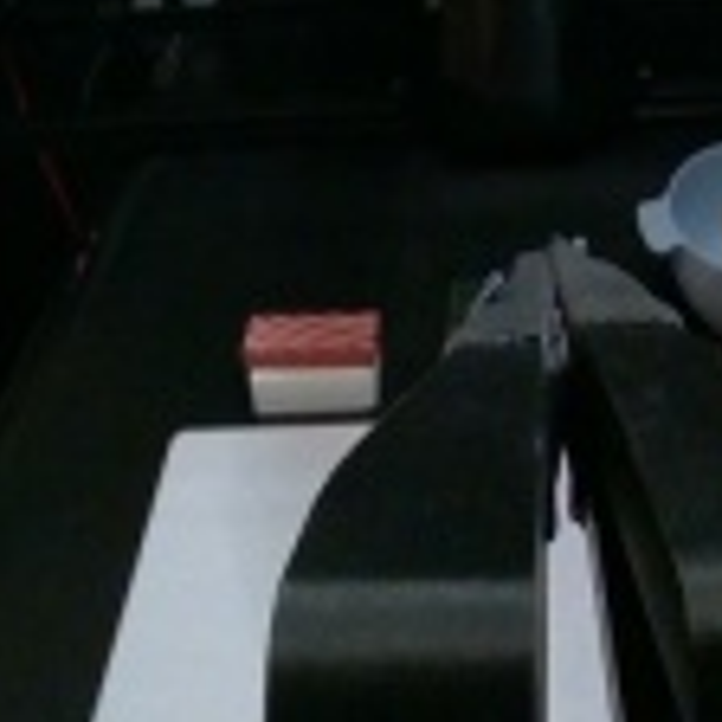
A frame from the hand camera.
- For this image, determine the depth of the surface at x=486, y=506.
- 8.5 cm.
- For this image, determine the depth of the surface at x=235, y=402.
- 68.9 cm.
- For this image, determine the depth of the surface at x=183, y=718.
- 51.4 cm.
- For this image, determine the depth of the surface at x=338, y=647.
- 7.6 cm.
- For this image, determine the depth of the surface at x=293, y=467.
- 63.1 cm.
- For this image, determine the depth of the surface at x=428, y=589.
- 7.8 cm.
